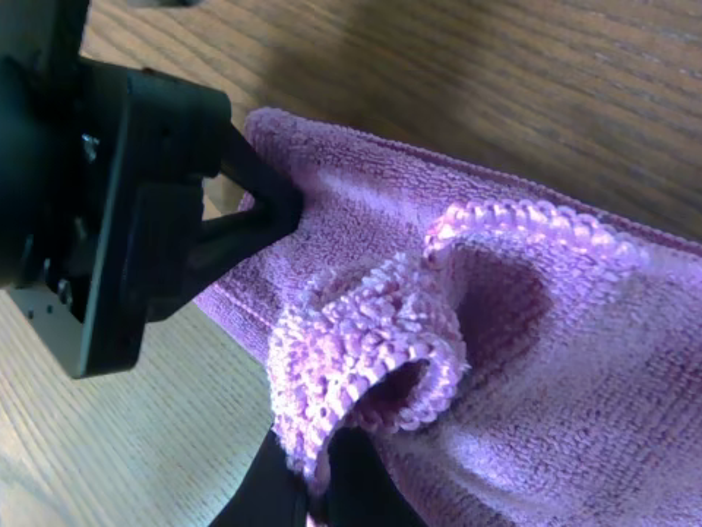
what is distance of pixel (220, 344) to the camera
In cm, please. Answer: 21.3cm
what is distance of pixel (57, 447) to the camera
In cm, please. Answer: 25.2cm
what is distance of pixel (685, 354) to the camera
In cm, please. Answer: 13.5cm
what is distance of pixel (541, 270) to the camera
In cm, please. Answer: 14.0cm
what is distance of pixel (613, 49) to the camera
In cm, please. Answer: 16.0cm
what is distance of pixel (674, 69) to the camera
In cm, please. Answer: 15.4cm
